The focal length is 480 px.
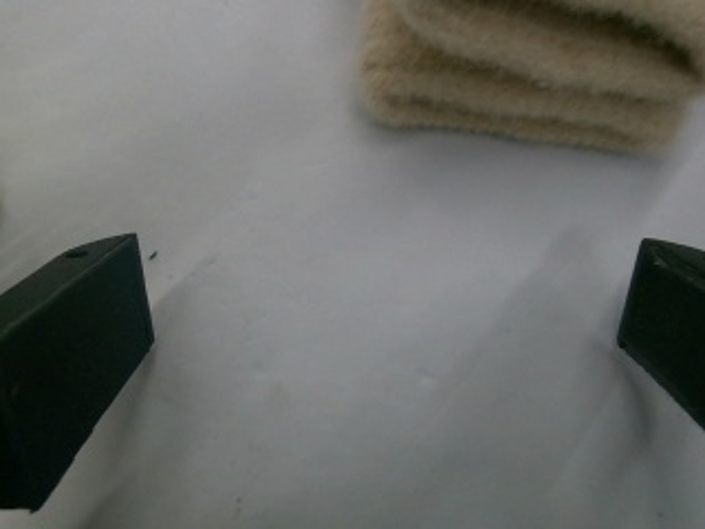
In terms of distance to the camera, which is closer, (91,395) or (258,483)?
(91,395)

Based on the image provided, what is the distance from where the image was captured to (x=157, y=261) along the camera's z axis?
0.345ft

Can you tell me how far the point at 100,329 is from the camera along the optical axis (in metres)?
0.071

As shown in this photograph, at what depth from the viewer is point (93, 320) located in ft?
0.229

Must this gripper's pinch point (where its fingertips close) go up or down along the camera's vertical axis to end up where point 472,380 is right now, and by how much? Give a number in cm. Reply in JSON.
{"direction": "down", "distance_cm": 2.1}

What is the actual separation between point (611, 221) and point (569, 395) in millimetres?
43

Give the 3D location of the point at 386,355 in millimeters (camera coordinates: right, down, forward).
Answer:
(7, 19, 98)

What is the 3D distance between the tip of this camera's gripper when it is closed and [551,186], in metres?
0.043

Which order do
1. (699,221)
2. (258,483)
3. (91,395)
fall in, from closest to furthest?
1. (91,395)
2. (258,483)
3. (699,221)

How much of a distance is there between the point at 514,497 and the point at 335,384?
39 mm

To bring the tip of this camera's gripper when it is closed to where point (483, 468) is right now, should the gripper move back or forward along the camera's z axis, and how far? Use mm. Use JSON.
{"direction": "back", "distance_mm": 21}

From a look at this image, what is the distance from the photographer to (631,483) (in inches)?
3.53

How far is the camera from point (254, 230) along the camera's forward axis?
108 mm

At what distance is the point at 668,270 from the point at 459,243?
4.3 cm

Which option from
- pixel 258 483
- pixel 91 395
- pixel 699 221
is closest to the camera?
pixel 91 395

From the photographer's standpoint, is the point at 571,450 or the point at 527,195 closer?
the point at 571,450

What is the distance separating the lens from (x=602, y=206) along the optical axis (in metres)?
0.112

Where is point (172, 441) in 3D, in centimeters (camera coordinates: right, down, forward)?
(-3.5, 3.4, 9.2)

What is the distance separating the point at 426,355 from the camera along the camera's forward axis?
0.098 metres

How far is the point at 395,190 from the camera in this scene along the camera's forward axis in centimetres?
11.2

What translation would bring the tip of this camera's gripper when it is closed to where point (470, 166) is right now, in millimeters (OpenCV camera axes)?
(18, -26, 4)

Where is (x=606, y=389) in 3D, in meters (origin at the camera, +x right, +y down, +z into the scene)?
(0.051, 0.025, 0.096)

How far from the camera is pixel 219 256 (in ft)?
0.347

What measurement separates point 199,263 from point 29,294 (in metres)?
0.043

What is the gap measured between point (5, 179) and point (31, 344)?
75 mm
